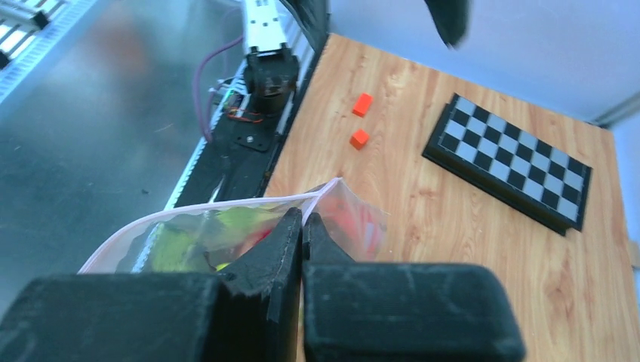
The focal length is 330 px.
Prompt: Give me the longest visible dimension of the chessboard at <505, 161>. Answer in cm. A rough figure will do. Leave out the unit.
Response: 32

